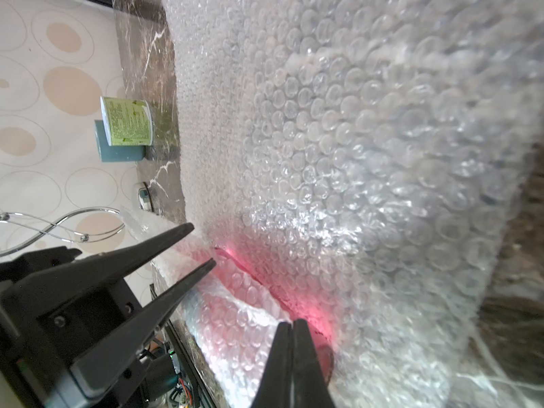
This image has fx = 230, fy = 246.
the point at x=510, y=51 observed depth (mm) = 58
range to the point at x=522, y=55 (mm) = 57
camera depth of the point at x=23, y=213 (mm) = 575
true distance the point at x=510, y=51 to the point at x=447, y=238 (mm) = 55
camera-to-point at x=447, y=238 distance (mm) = 77
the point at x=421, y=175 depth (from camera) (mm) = 81
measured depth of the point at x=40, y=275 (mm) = 130
